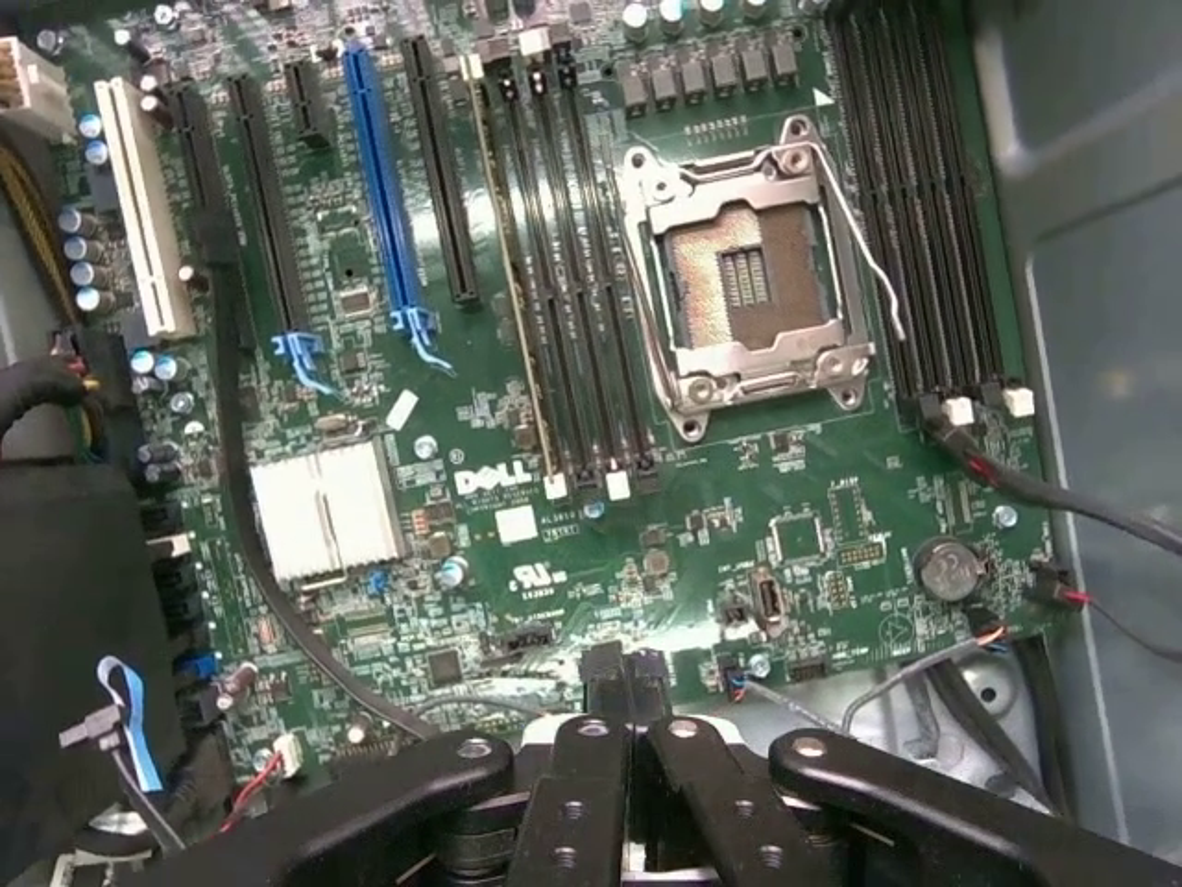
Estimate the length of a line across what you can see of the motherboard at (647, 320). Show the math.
Actual span: about 31.0 cm
Edges: (137, 401), (1005, 265)
Span in pixels = sqrt((1005 - 137)^2 + (401 - 265)^2) = 879 px
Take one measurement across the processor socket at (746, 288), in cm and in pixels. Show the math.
Actual span: about 8.3 cm
Edges: (721, 158), (768, 397)
Span in pixels = sqrt((768 - 721)^2 + (397 - 158)^2) = 244 px
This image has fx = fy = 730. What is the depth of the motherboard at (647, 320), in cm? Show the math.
Distance from the camera = focal length * actual span / span in pixels = 730 * 31.0 / 879 = 25.7 cm
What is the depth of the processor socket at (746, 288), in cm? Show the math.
Distance from the camera = focal length * actual span / span in pixels = 730 * 8.3 / 244 = 24.8 cm
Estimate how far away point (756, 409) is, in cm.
25.4
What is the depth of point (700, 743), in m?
0.105
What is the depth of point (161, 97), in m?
0.245
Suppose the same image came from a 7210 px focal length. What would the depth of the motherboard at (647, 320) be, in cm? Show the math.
Distance from the camera = focal length * actual span / span in pixels = 7210 * 31.0 / 879 = 254.3 cm
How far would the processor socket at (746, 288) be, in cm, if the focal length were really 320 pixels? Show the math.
Distance from the camera = focal length * actual span / span in pixels = 320 * 8.3 / 244 = 10.9 cm
